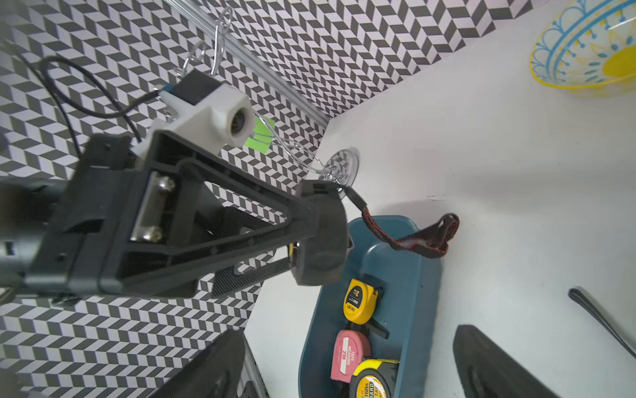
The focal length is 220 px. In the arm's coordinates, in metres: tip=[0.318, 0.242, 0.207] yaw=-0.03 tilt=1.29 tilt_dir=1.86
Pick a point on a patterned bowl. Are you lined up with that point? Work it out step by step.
Patterned bowl: pixel (584, 53)
Where the gripper would land if lowered vertically: (495, 370)
Offset right in the picture ≈ 0.190 m
Offset up in the picture ≈ 0.239 m
Picture right, in the arm's axes = (cos(yaw), sin(yaw)) = (cos(-0.03), sin(-0.03)) = (1.000, -0.030)
Picture up, in the arm's axes = (-sin(yaw), cos(yaw)) = (0.030, 1.000)
Move = offset right * picture right + offset up * picture up = 0.190 * (1.000, -0.030) + 0.239 * (0.030, 1.000) = (0.197, 0.233) m
Target = tip + move = (0.318, 0.242) + (0.197, 0.233) = (0.515, 0.475) m
Distance to move = sqrt(0.197^2 + 0.233^2) = 0.305 m
Lined up (within 0.02 m)? 0.305 >= 0.02, so no
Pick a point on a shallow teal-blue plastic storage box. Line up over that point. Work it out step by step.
Shallow teal-blue plastic storage box: pixel (400, 319)
Where the gripper would land if lowered vertically: (495, 370)
Offset right in the picture ≈ -0.084 m
Offset up in the picture ≈ 0.054 m
Picture right, in the arm's axes = (cos(yaw), sin(yaw)) = (cos(-0.03), sin(-0.03)) = (1.000, -0.030)
Picture up, in the arm's axes = (-sin(yaw), cos(yaw)) = (0.030, 1.000)
Move = offset right * picture right + offset up * picture up = -0.084 * (1.000, -0.030) + 0.054 * (0.030, 1.000) = (-0.082, 0.057) m
Target = tip + move = (0.318, 0.242) + (-0.082, 0.057) = (0.236, 0.299) m
Distance to move = sqrt((-0.082)^2 + 0.057^2) = 0.100 m
Already lined up (within 0.02 m)? 0.100 >= 0.02, so no
